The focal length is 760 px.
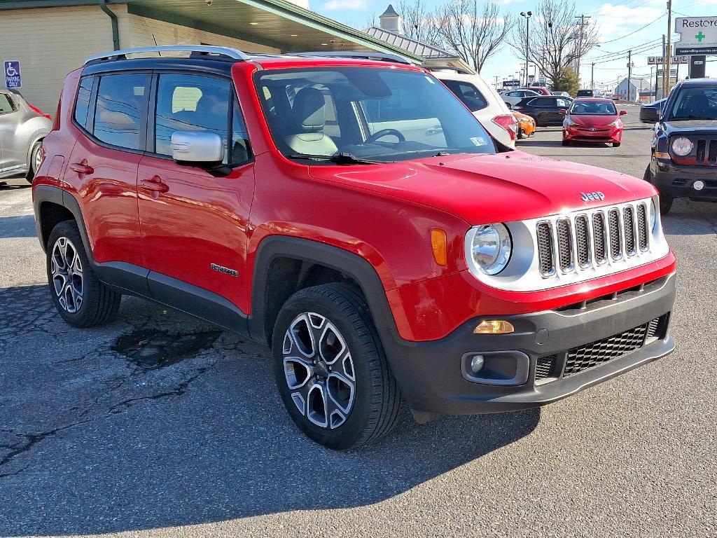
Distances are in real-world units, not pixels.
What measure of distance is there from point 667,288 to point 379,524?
1.83 m

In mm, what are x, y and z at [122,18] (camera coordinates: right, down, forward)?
(-5653, -6005, 18297)

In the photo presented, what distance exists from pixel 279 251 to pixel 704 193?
24.2 feet

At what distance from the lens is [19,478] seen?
3.45 m

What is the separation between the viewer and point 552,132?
32312mm

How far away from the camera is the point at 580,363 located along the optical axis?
11.1 ft

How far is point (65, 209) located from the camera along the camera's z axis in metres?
5.75

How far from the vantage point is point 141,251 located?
15.5 feet

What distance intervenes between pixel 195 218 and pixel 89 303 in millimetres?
1700

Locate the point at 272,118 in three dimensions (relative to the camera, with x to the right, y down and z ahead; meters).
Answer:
(-0.45, -0.80, 4.02)

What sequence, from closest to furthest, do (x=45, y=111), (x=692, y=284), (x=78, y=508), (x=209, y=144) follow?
(x=78, y=508)
(x=209, y=144)
(x=692, y=284)
(x=45, y=111)

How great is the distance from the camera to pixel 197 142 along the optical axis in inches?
151

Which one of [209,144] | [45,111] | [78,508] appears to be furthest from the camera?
[45,111]

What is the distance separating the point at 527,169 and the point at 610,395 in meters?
1.40

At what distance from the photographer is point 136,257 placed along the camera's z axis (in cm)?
479

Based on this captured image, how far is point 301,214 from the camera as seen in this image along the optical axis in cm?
359

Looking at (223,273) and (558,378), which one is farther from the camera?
(223,273)

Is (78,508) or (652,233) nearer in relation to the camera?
(78,508)

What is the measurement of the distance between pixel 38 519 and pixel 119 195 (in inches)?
89.0

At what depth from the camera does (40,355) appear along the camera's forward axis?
505 centimetres

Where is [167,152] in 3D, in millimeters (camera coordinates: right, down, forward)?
(-1122, -685, 4484)

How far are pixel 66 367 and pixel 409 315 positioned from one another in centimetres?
268
